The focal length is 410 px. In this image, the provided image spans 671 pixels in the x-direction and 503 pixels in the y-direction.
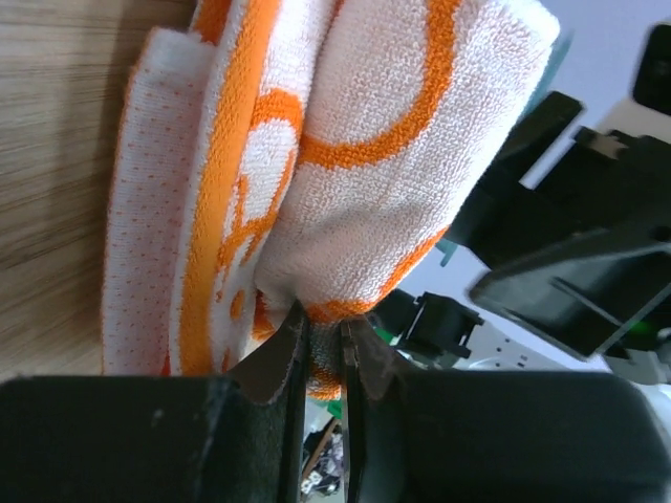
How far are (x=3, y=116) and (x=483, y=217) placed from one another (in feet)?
0.75

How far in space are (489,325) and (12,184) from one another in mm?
524

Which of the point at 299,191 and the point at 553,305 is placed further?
the point at 553,305

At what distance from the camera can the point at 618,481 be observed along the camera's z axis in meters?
0.03

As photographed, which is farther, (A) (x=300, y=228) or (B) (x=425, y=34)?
(A) (x=300, y=228)

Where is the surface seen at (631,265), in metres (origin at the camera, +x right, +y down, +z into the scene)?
(0.133, 0.005, 0.184)

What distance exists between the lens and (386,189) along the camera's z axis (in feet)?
0.37

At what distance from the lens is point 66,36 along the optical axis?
63 mm

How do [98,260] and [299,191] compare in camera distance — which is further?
[299,191]

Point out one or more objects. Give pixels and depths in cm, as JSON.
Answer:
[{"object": "towel", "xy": [346, 169], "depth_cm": 11.3}]

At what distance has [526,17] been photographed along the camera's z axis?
0.10 m

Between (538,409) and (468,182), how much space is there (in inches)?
3.55

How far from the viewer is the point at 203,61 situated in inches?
3.22

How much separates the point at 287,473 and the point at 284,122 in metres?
0.08

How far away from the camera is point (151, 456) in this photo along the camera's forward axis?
3.0 cm

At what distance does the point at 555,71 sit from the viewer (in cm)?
62.2

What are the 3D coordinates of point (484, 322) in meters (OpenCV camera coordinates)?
(0.188, 0.087, 0.520)

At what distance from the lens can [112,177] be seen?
0.269 feet
